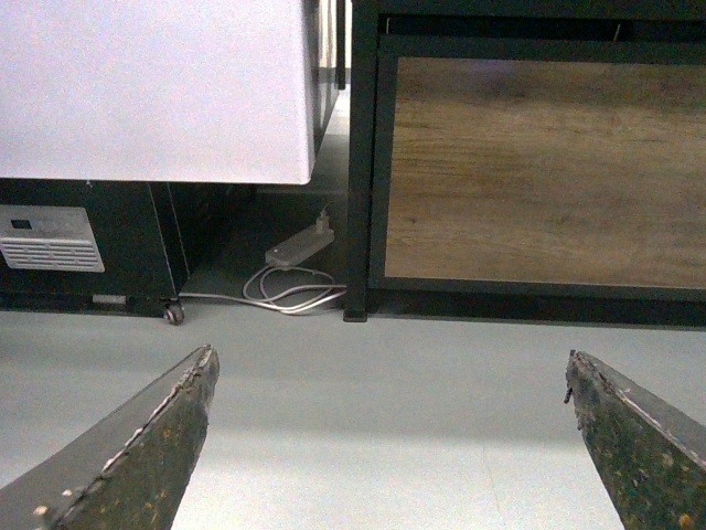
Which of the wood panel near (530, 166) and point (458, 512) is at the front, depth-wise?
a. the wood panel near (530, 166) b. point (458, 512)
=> b
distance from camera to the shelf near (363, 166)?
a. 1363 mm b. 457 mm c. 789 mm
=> c
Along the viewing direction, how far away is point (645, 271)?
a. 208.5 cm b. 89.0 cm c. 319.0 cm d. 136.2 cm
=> b
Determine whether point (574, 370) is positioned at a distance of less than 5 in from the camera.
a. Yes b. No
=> a
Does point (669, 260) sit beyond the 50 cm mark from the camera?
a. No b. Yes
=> b
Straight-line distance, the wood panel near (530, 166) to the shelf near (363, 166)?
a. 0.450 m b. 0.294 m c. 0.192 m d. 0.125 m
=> b
